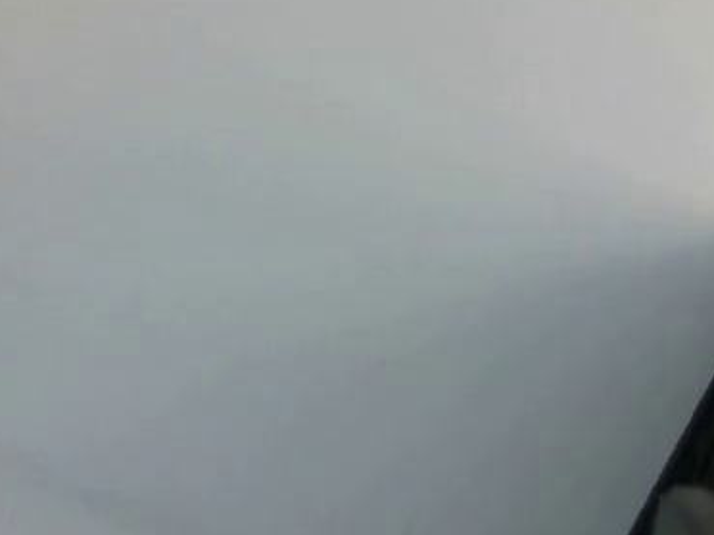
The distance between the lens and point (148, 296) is 581 millimetres.
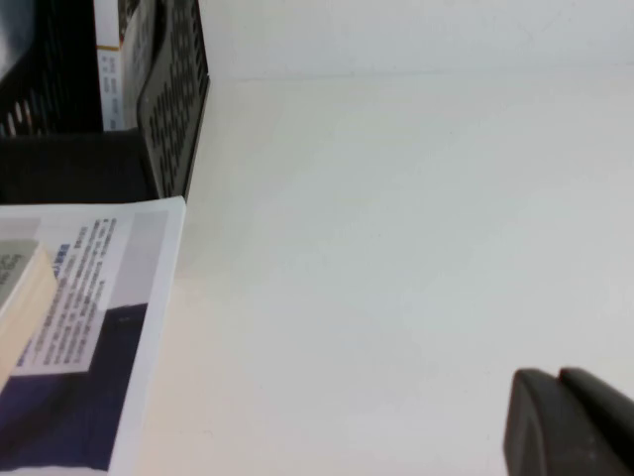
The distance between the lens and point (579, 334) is 335 millimetres.
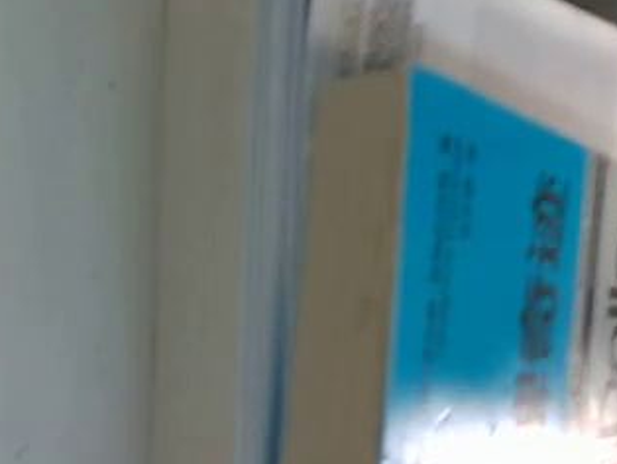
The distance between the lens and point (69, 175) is 248 millimetres.
